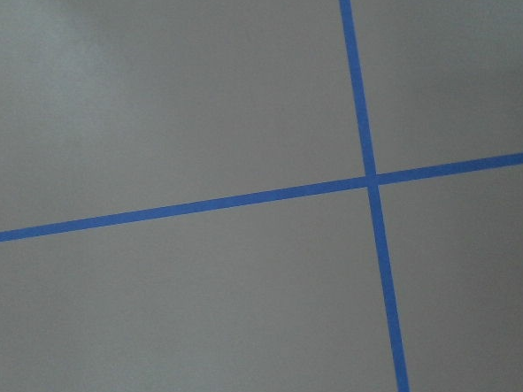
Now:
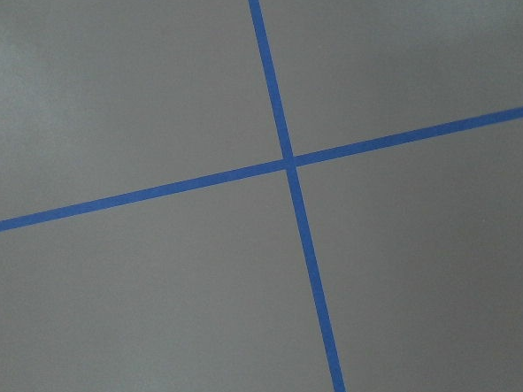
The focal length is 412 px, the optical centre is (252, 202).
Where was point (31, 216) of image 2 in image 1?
[106, 215]
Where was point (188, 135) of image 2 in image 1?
[268, 146]
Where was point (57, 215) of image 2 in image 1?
[132, 217]
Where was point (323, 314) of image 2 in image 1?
[395, 339]
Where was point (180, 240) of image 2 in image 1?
[252, 251]
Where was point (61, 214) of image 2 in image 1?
[135, 216]
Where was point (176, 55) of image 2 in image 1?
[261, 62]
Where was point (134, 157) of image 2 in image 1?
[212, 164]
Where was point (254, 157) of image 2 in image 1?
[334, 173]
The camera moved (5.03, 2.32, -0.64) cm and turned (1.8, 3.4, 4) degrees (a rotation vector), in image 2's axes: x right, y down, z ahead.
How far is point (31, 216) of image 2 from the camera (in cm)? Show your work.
Match in image 1: (106, 215)
Lens distortion: small
With the camera's turn undone = (106, 215) rotated by (-1.8, -3.4, -4) degrees = (79, 240)
Shift in x = 79 - 31 = 48 px
Pixels from centre = 79 - 252 = -173 px
Depth = (focal length · move right - pixels from centre · move ahead) / shift = (412 · 5.03 - (-173) · (-0.64)) / 48 = (2072.36 - 110.72) / 48 = 1961.64 / 48 = 40.9 cm
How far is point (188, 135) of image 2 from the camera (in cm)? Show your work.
Match in image 1: (268, 146)
Lens distortion: small
With the camera's turn undone = (268, 146) rotated by (-1.8, -3.4, -4) degrees = (240, 159)
Shift in x = 240 - 188 = 52 px
Pixels from centre = 240 - 252 = -12 px
Depth = (focal length · move right - pixels from centre · move ahead) / shift = (412 · 5.03 - (-12) · (-0.64)) / 52 = (2072.36 - 7.68) / 52 = 2064.68 / 52 = 39.7 cm
